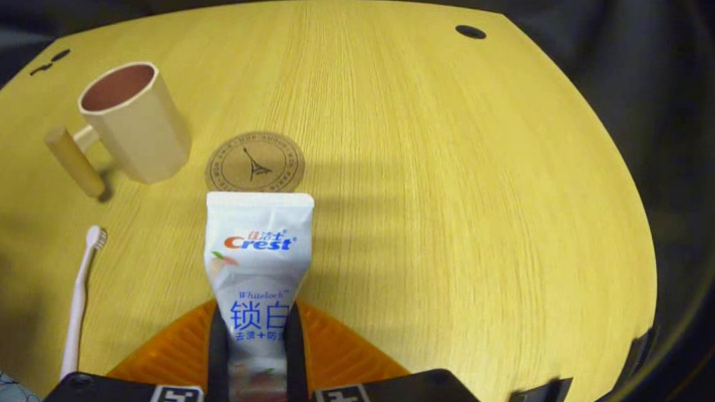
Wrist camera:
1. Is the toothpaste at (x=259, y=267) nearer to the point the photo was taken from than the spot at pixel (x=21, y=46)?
yes
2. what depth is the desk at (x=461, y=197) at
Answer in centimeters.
Looks like 26.2 cm.
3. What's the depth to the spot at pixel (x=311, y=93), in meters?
Looks like 0.330 m.
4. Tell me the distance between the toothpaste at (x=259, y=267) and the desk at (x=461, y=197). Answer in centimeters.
It's about 19.0 cm.
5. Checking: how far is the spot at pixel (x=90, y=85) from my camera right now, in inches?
The depth is 7.3 in.
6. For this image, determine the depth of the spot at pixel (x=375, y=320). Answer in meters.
That's 0.203 m.
